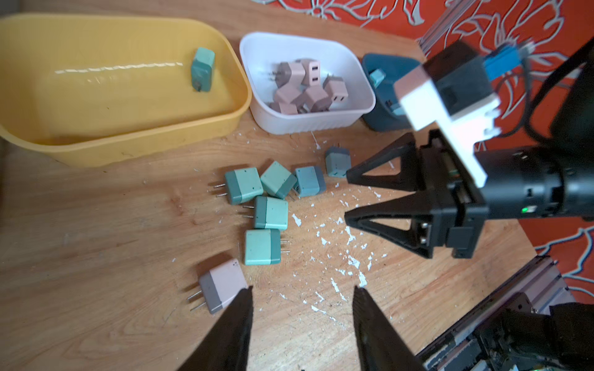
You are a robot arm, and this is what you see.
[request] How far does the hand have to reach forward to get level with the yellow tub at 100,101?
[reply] Something like 22.6 centimeters.
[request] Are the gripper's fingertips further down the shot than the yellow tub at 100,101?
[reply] Yes.
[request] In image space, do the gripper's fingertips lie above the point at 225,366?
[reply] Yes.
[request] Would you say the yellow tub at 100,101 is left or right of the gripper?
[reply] I'm going with left.
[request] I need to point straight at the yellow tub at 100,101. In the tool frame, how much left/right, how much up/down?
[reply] It's 26.4 centimeters left and 5.1 centimeters up in the gripper's frame.
